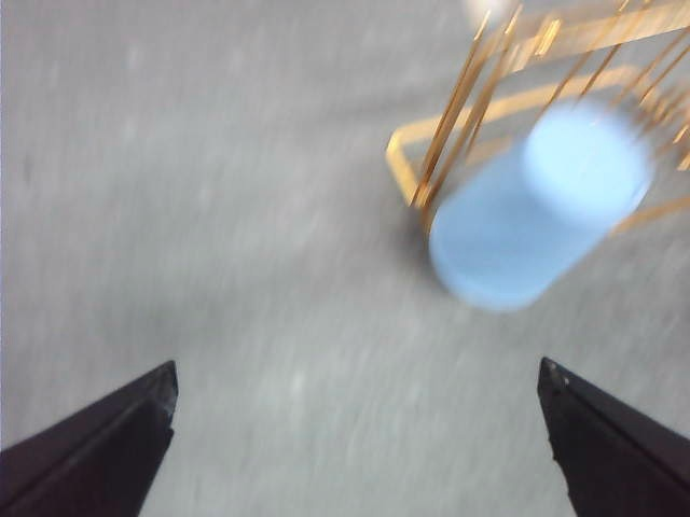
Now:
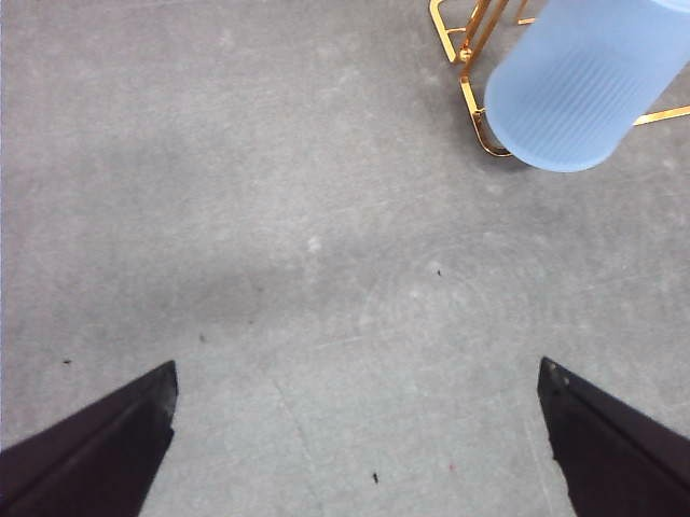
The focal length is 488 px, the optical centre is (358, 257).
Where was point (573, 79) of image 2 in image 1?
[511, 252]
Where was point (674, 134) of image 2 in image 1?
[626, 245]
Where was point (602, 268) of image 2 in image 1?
hidden
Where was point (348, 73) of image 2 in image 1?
[318, 222]
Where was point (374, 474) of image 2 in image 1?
out of view
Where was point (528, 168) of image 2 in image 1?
hidden
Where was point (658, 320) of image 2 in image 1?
hidden
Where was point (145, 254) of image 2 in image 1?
hidden
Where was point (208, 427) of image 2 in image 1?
out of view
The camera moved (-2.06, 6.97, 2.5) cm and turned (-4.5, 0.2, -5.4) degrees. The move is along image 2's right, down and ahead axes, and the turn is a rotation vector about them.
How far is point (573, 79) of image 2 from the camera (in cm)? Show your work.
Same point in image 1: (511, 252)
Lens distortion: small
Without the rotation = (511, 252) rotated by (4.5, -0.2, 5.4) degrees = (511, 228)
Parallax in y = 228 - 79 = 149 px
Pixels from centre = 228 - 257 = -29 px
Depth = (focal length × move down - pixels from centre × move ahead) / parallax = (488 × 6.97 - (-29) × 2.5) / 149 = (3401.36 - (-72.5)) / 149 = 3473.86 / 149 = 23.3 cm
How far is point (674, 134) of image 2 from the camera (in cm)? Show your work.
Same point in image 1: (626, 245)
Lens distortion: small
Without the rotation = (626, 245) rotated by (4.5, -0.2, 5.4) degrees = (626, 232)
Parallax in y = 232 - 134 = 98 px
Pixels from centre = 232 - 257 = -25 px
Depth = (focal length × move down - pixels from centre × move ahead) / parallax = (488 × 6.97 - (-25) × 2.5) / 98 = (3401.36 - (-62.5)) / 98 = 3463.86 / 98 = 35.3 cm
